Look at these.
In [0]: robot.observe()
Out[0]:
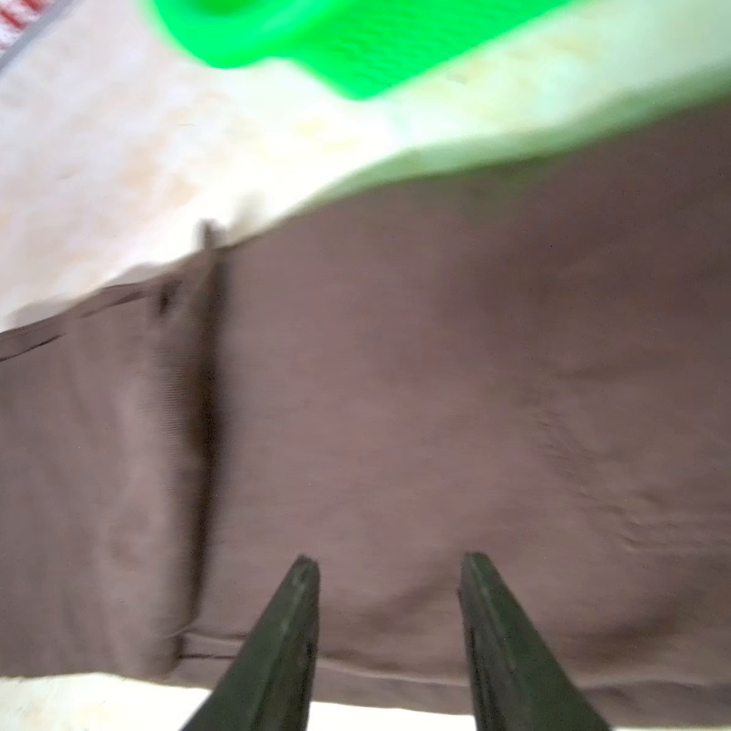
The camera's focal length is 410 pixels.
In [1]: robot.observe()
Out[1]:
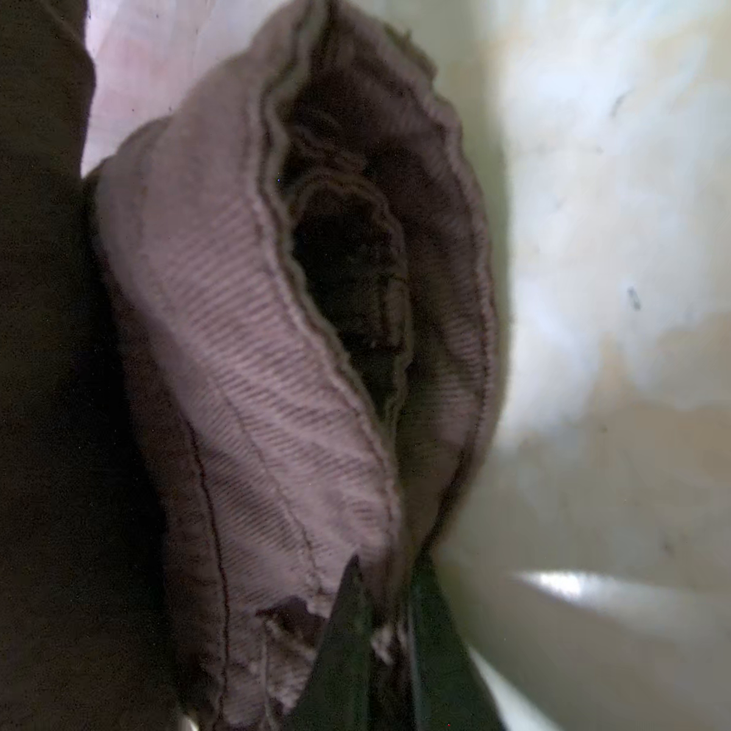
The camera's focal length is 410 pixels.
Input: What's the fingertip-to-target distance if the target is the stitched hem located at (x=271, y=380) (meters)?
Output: Approximately 0.058 m
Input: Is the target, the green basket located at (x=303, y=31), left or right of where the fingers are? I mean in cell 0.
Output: Left
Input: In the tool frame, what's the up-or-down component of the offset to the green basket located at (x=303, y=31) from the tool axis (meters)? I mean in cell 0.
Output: Up 0.120 m
